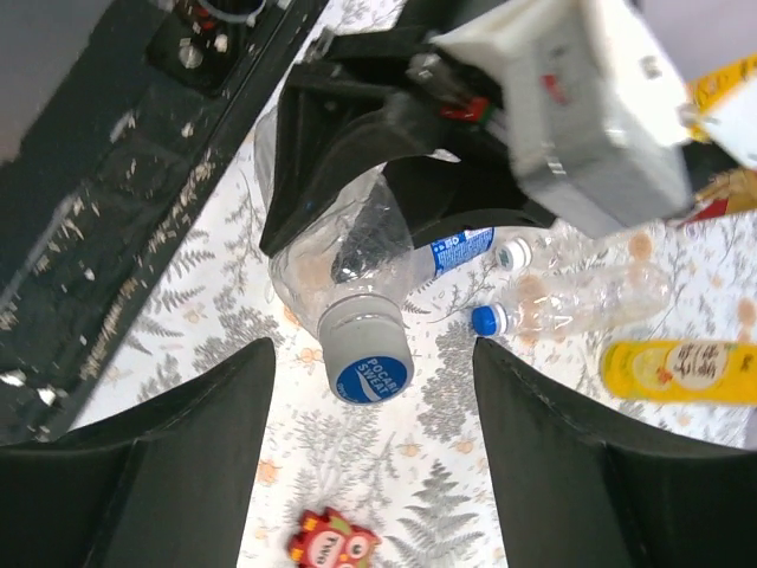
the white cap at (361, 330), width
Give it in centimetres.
Around 2.9 centimetres
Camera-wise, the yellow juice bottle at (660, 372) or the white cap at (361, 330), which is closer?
The white cap
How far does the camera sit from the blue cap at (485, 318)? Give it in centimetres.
Around 45.3 centimetres
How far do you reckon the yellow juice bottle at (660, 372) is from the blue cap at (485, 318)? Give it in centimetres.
Around 18.2 centimetres
